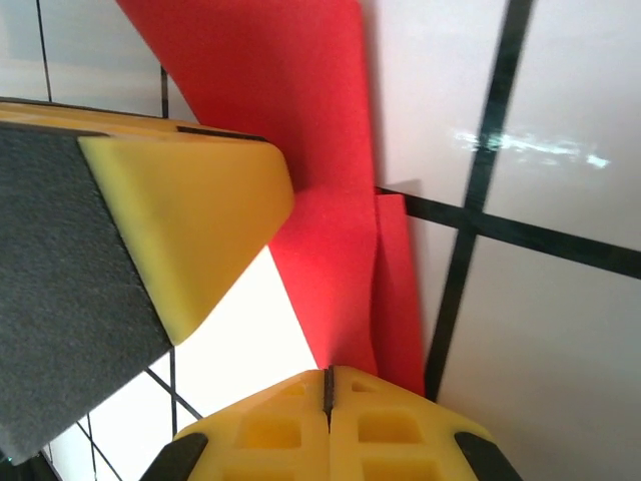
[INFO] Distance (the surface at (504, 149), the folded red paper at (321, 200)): 0.039 m.
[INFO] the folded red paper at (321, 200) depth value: 0.089 m.
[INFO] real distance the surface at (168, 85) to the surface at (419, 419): 0.114 m.
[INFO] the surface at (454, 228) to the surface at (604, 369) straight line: 0.032 m.
